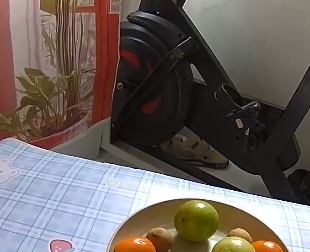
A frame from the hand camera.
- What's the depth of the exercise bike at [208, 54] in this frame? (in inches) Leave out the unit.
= 40.9
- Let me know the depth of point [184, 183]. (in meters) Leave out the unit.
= 0.470
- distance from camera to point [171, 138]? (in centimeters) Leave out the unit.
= 135.6
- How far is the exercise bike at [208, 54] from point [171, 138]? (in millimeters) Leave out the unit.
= 431
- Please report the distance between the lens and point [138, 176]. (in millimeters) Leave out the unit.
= 469
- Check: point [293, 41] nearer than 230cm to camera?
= yes
